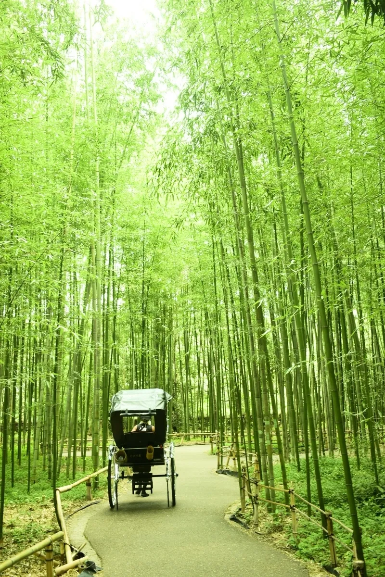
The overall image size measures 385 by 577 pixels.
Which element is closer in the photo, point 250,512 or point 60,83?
point 250,512

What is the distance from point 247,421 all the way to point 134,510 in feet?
5.64

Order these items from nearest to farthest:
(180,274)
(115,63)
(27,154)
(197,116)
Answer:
(27,154)
(197,116)
(115,63)
(180,274)

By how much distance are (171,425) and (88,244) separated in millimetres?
10682

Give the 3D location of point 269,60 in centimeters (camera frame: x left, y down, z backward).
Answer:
(-68, -200, -385)

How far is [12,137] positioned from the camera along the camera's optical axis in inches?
156

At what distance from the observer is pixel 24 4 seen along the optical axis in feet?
14.4

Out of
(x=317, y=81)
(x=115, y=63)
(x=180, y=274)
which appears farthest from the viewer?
(x=180, y=274)

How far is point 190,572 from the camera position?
10.8ft

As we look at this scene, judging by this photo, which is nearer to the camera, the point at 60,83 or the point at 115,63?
the point at 60,83

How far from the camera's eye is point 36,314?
181 inches

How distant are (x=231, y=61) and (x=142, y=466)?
16.1 ft

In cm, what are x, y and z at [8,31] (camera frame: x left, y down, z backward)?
(176, -247, -422)

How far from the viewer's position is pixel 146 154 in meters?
9.91

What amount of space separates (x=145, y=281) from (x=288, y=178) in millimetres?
6034

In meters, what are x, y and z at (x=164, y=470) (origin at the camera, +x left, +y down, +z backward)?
(0.55, 3.60, -8.67)

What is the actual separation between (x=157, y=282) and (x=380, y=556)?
742 centimetres

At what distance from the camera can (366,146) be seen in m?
3.72

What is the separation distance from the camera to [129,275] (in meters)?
8.22

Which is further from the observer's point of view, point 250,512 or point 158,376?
point 158,376

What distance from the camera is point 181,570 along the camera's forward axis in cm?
333

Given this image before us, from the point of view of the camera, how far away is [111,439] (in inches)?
557

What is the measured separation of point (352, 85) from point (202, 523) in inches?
176
